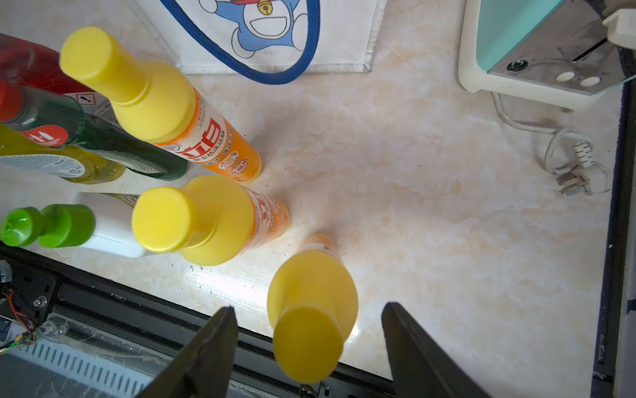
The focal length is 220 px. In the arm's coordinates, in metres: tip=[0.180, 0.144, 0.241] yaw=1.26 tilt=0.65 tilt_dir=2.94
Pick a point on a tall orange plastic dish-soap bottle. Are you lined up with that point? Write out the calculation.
Tall orange plastic dish-soap bottle: at (312, 293)
Where the gripper would land, going straight down: (311, 318)
Error right in the image ≈ 0.000 m
Error up in the image ≈ 0.007 m
Image right, in the arm's axes = (cos(yaw), sin(yaw)) = (cos(1.26), sin(1.26)) = (0.306, 0.952)
Image up, in the arm's axes = (-sin(yaw), cos(yaw)) = (-0.952, 0.306)
Move = error right × image right + error up × image up = 0.000 × (0.306, 0.952) + 0.007 × (-0.952, 0.306) = (-0.007, 0.002) m
New position = tip + move = (0.180, 0.144) + (-0.007, 0.002) = (0.173, 0.146) m
Distance to move = √((-0.007)² + 0.002²) = 0.007 m
Lined up (within 0.02 m)? 0.007 < 0.02, so yes
